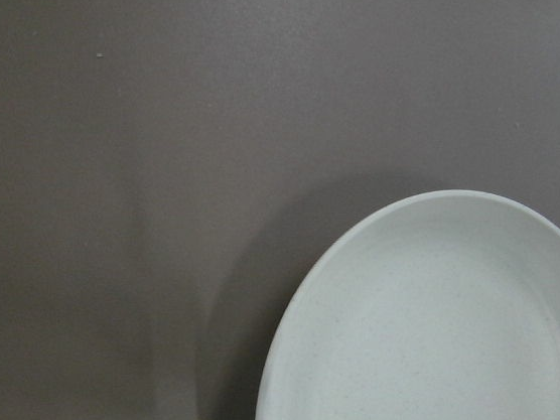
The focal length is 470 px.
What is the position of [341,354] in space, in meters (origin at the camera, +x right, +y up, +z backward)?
(0.027, -0.064, -0.208)

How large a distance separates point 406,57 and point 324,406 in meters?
0.173

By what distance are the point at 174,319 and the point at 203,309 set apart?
0.49 inches

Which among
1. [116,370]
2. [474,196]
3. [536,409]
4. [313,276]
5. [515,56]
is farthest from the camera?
[515,56]

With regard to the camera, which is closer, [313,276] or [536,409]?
[313,276]

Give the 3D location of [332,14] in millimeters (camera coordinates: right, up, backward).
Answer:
(26, 95, -229)

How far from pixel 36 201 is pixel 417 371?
0.592 feet

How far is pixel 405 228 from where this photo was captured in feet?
0.711

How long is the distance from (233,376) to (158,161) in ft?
0.306

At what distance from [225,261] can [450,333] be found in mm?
118

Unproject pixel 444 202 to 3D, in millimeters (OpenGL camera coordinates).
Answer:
(75, 3, -217)

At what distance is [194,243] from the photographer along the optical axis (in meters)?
0.193

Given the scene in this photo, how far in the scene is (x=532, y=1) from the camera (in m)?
0.277

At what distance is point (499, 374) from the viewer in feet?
0.781

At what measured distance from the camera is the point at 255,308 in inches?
7.83

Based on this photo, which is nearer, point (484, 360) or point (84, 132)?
point (84, 132)

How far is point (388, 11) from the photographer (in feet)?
0.789

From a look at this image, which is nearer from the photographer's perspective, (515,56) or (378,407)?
(378,407)

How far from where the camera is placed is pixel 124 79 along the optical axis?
0.622 feet

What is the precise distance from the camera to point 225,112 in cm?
20.4

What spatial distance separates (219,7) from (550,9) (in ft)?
0.665

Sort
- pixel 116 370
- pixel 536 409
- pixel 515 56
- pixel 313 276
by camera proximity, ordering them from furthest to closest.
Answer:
1. pixel 515 56
2. pixel 536 409
3. pixel 313 276
4. pixel 116 370

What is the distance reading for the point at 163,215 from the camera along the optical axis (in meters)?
0.189
